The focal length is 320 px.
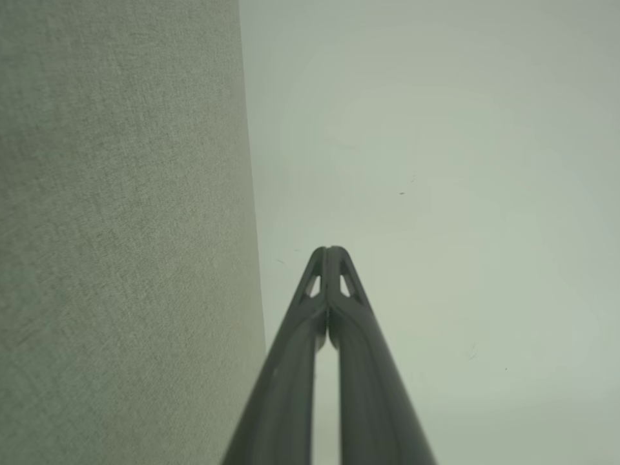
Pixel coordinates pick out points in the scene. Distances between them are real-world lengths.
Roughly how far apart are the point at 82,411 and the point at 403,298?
1.944 feet

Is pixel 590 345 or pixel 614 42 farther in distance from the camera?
pixel 590 345

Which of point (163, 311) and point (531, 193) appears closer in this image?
point (163, 311)

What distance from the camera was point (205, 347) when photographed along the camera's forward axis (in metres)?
0.263

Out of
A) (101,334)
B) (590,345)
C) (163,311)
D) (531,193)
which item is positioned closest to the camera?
(101,334)

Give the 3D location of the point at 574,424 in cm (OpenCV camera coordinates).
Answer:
(65.5, 47.9, 73.5)

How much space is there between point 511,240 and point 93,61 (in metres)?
0.634

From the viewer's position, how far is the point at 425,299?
2.121ft

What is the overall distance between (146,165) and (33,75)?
0.063m

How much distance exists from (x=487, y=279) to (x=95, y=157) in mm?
655

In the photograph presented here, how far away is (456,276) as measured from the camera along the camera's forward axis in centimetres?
61.3

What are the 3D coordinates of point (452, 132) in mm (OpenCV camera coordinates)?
(230, -162, 495)

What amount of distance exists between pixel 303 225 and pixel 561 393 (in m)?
0.724

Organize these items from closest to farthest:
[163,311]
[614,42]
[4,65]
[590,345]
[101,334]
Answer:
[4,65], [101,334], [163,311], [614,42], [590,345]

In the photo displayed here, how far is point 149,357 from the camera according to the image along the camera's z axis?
19.1 centimetres

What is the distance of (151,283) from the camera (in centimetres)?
18.4

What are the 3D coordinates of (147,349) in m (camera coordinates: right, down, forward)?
(-0.096, 0.069, 0.189)

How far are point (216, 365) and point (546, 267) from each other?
59.6 cm

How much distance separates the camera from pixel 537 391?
0.712 meters

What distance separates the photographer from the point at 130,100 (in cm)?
14.4

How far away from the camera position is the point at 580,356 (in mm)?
652

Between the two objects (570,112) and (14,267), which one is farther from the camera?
(570,112)

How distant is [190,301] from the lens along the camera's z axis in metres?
0.230
